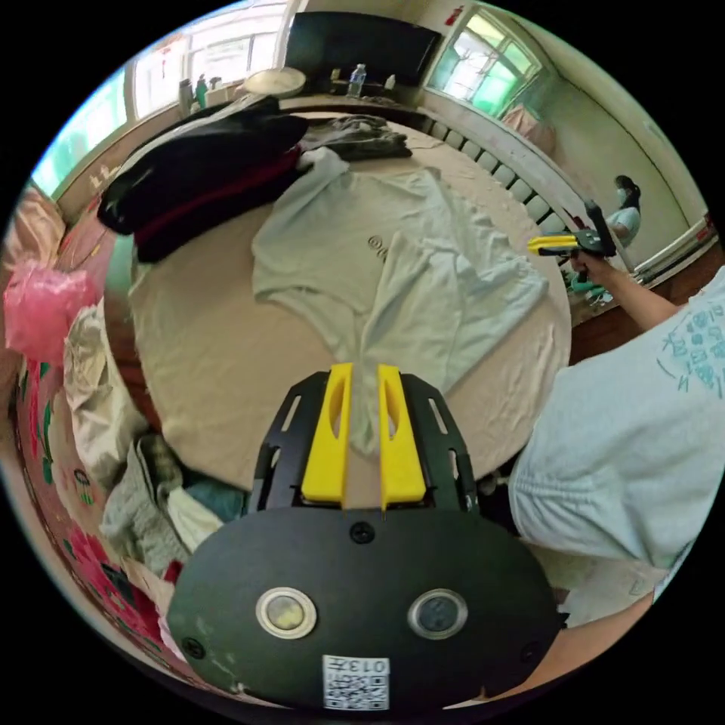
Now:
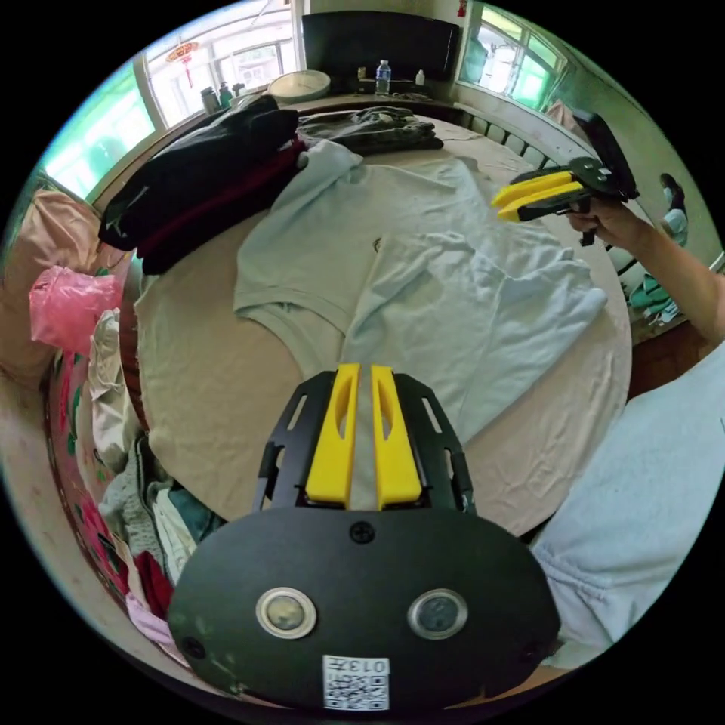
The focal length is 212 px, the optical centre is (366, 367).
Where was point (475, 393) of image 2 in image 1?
[454, 352]
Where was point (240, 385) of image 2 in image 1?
[269, 359]
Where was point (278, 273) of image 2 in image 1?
[292, 263]
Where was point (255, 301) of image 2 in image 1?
[276, 286]
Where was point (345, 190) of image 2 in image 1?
[337, 194]
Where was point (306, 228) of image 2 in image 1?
[309, 225]
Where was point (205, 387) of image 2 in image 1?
[230, 366]
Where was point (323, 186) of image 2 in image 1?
[319, 189]
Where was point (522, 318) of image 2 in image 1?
[484, 301]
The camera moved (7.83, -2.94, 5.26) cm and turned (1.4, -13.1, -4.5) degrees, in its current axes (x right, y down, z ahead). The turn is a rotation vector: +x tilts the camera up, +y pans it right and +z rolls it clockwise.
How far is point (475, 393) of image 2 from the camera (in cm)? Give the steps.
In image 1: (454, 352)
Lens distortion: too large to triangulate
Depth by eye ≈ 20.3 cm
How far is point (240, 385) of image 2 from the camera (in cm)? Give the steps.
In image 1: (269, 359)
Lens distortion: too large to triangulate
Depth by eye ≈ 20.6 cm
